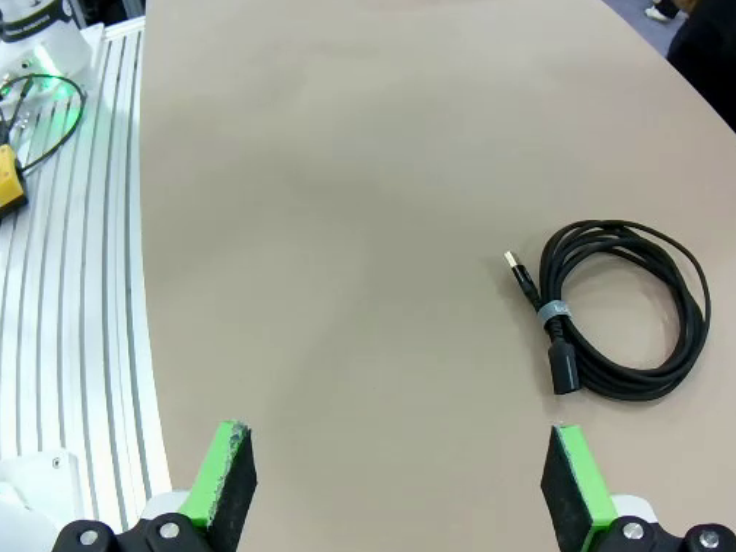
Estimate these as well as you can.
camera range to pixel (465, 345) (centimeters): 34.3
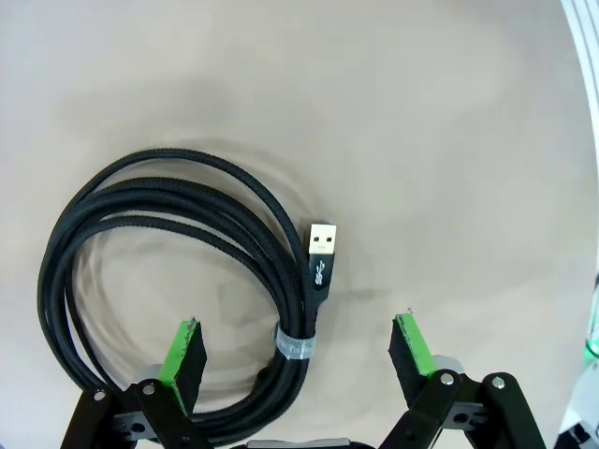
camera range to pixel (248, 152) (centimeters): 13.9
